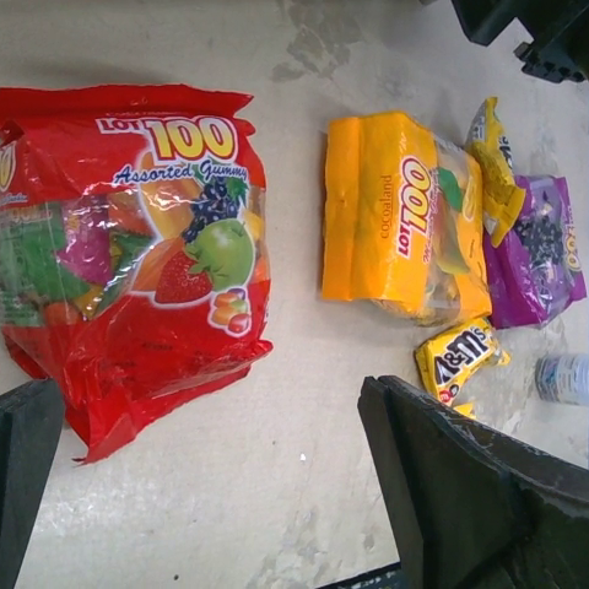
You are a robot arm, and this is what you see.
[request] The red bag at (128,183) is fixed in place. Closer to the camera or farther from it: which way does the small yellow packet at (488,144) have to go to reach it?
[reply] closer
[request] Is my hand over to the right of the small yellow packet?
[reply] no
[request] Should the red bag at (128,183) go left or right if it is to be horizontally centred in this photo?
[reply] right
